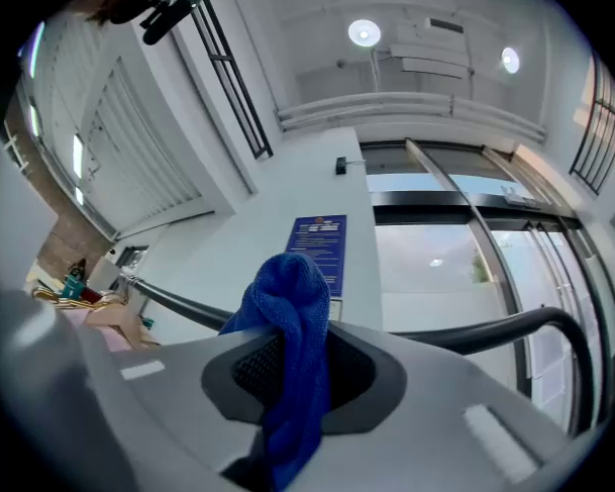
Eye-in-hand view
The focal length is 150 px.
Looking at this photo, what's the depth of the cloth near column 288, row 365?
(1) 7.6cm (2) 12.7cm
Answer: (1)
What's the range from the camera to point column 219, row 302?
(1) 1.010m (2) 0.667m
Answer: (2)
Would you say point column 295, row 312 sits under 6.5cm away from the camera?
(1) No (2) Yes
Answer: (1)
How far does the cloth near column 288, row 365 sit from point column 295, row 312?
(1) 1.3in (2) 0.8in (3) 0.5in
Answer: (1)
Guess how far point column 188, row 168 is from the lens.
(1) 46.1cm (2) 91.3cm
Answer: (2)
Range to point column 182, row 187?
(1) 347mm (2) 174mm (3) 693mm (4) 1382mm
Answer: (4)
